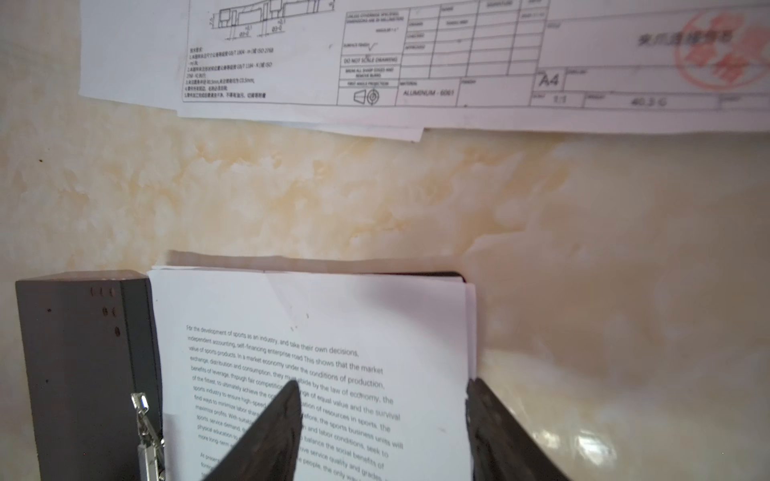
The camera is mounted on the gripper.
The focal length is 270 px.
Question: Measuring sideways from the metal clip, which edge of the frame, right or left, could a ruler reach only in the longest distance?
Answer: Right

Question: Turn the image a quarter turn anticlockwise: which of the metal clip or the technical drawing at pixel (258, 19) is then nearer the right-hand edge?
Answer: The metal clip

